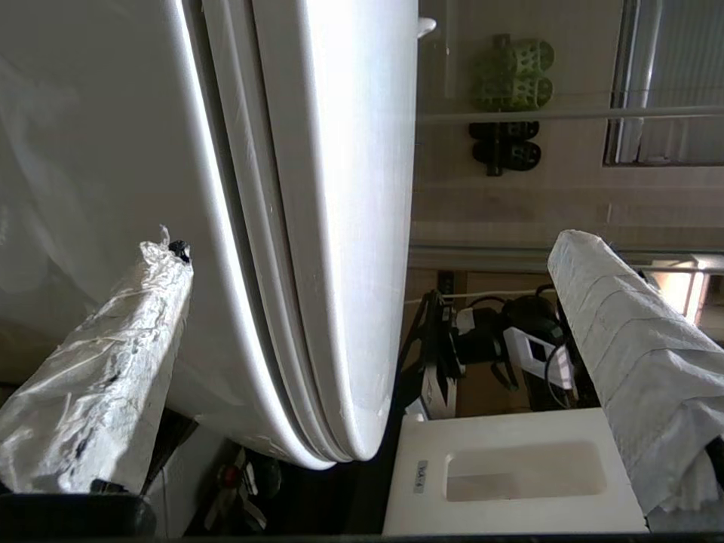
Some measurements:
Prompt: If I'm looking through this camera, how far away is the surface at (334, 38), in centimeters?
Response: 18.5 centimeters

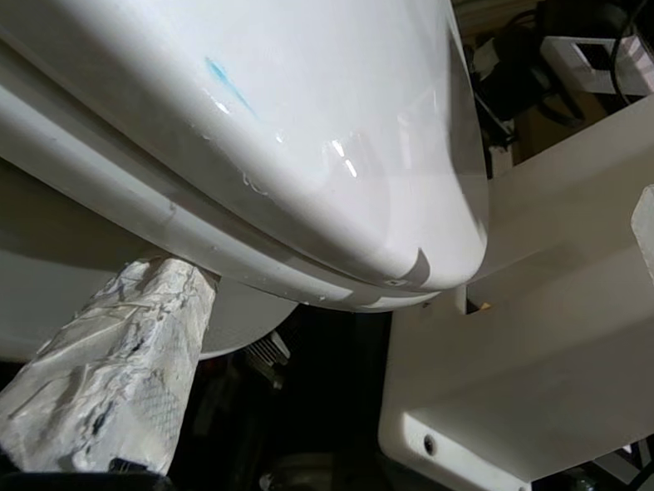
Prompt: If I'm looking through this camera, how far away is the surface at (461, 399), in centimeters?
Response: 27.4 centimeters

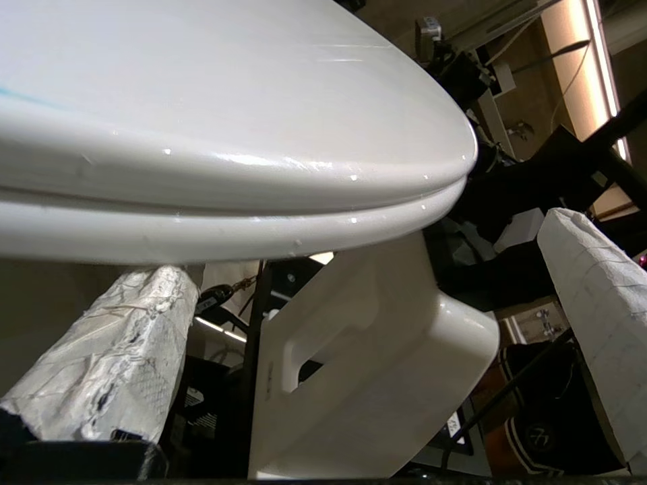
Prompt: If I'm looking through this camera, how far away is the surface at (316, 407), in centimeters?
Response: 32.5 centimeters

